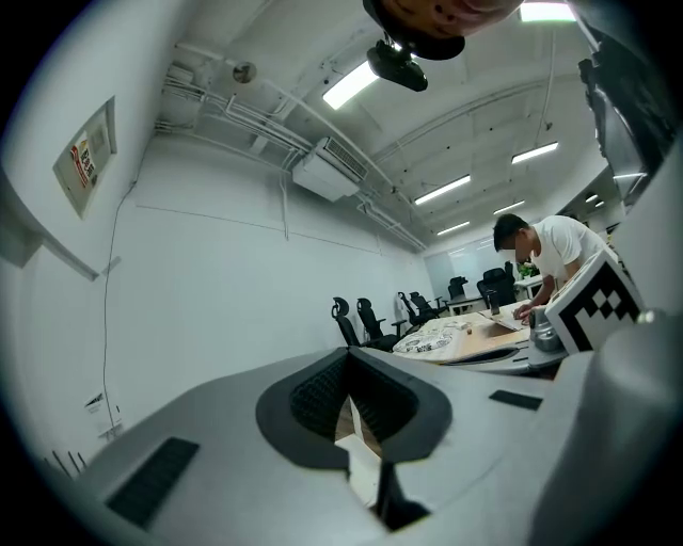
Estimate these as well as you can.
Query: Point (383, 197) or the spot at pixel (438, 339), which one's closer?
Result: The spot at pixel (438, 339)
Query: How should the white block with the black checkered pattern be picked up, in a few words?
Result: Grip it gently by opposite sides.
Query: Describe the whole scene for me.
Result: This is a wide fisheye view of a white-walled room with long ceiling lights and exposed pipes overhead. A person in a white T-shirt leans over a table on the right, with black office chairs along the wall behind it. Part of another person's head, with something dark on it, shows at the top edge.
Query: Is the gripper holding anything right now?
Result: No, nothing can be seen held in the gripper's jaws.
